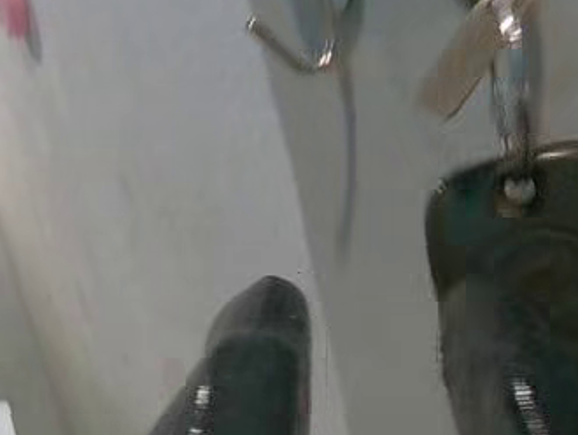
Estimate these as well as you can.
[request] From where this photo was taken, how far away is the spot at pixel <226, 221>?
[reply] 313 mm or so.
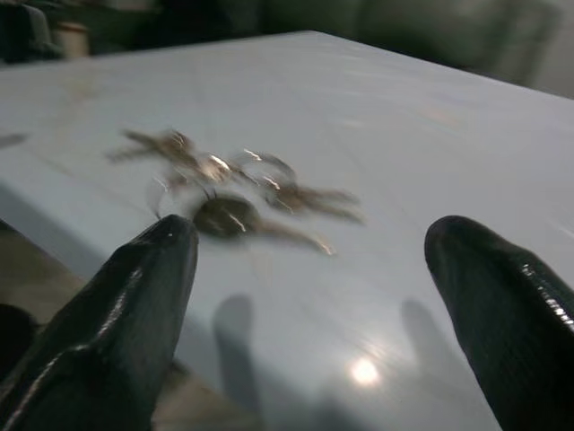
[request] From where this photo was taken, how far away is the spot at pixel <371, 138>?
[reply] 344 mm or so.
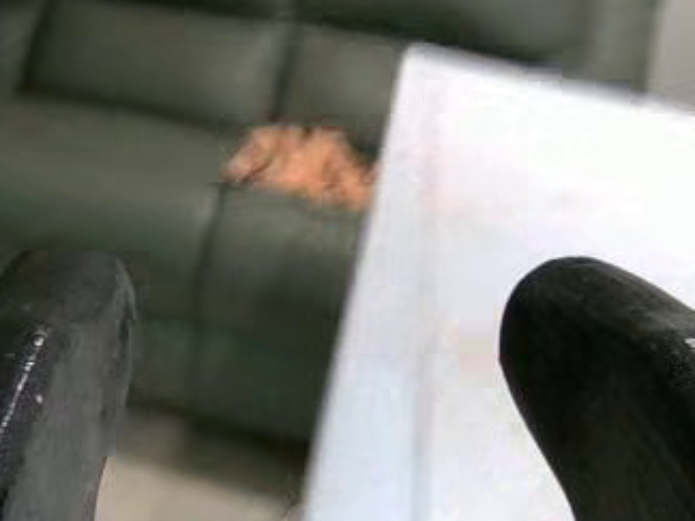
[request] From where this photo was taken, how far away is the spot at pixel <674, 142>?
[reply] 834 mm or so.
